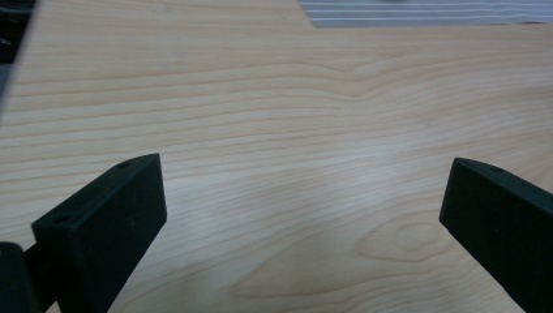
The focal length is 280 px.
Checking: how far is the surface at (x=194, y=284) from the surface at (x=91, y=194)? 0.064m
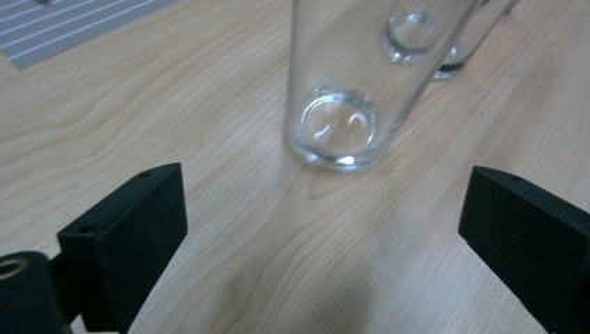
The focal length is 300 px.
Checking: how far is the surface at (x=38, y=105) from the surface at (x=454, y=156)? 0.229m
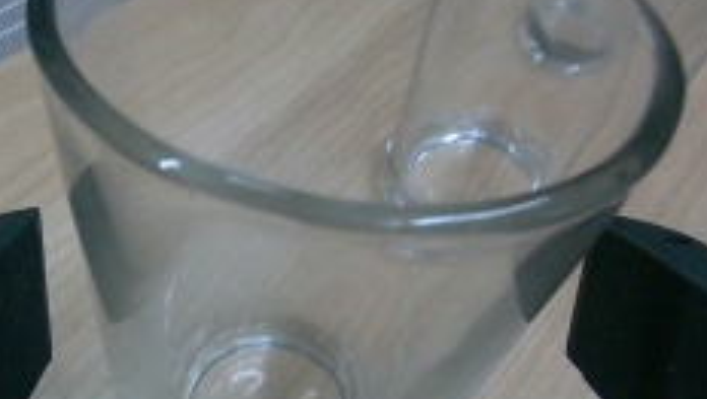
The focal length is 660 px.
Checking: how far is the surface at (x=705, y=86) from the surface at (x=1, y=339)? 0.268m
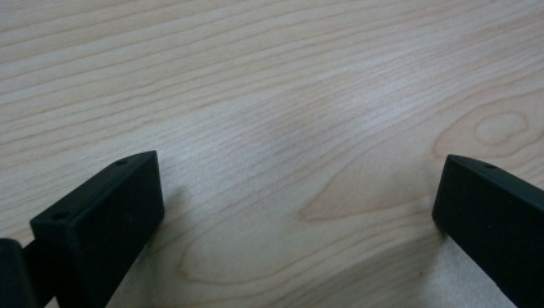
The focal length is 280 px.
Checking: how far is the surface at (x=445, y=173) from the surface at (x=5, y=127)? 0.163m
